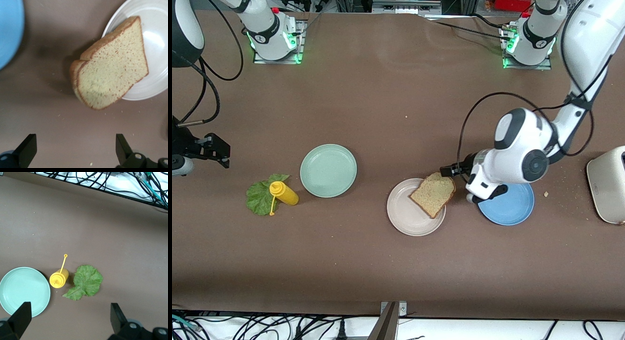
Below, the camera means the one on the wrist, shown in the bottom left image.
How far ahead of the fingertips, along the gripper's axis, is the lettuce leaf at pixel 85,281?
35.7 centimeters.
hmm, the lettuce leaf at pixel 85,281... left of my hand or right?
Right.
